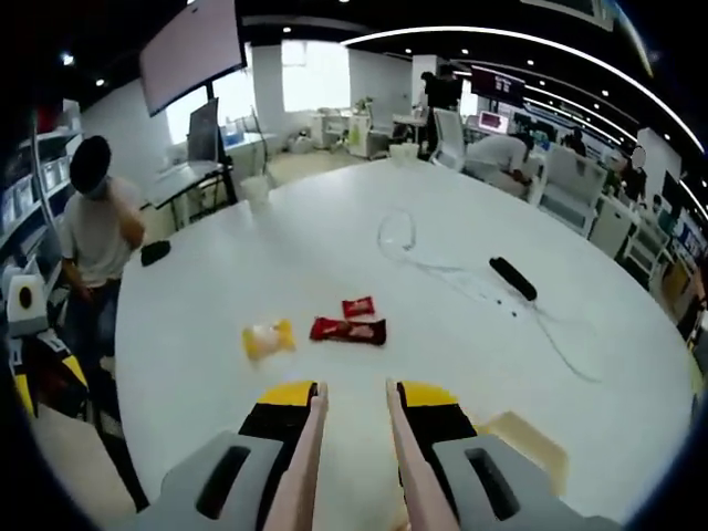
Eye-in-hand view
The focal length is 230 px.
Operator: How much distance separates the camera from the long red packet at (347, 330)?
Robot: approximately 29.0 centimetres
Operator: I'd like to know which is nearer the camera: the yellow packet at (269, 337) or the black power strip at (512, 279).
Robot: the yellow packet
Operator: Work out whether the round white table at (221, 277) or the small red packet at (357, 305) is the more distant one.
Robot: the round white table
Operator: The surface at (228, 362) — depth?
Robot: approximately 26.1 centimetres
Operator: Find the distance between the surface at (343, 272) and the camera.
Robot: approximately 39.0 centimetres
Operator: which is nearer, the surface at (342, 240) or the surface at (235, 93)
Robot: the surface at (342, 240)
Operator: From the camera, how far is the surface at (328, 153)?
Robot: approximately 403.3 centimetres
